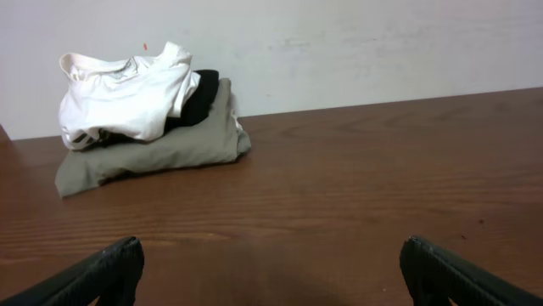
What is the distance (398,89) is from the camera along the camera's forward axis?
616 millimetres

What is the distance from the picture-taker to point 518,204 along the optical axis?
0.330 m

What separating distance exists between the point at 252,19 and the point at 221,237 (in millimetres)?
409

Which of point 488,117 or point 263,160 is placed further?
point 488,117

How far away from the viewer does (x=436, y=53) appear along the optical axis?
1.908 ft

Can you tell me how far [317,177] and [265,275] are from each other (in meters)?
0.174

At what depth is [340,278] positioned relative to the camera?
0.875 feet

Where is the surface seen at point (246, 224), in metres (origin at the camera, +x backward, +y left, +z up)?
(-0.337, 0.033, -0.087)

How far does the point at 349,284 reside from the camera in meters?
0.261

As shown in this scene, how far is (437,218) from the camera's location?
12.64 inches

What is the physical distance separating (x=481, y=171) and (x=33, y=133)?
85.8 centimetres

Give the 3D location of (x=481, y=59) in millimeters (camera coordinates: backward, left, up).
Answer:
(-594, -454, 204)

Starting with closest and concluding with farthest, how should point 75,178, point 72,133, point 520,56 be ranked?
1. point 72,133
2. point 75,178
3. point 520,56

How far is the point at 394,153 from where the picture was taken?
44.7 cm

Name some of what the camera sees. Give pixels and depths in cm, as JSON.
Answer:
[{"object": "pale wall", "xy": [382, 42], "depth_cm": 56.4}]

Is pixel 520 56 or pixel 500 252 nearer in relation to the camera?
pixel 500 252

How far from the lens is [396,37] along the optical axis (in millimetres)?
560

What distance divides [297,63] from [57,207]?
0.484 meters
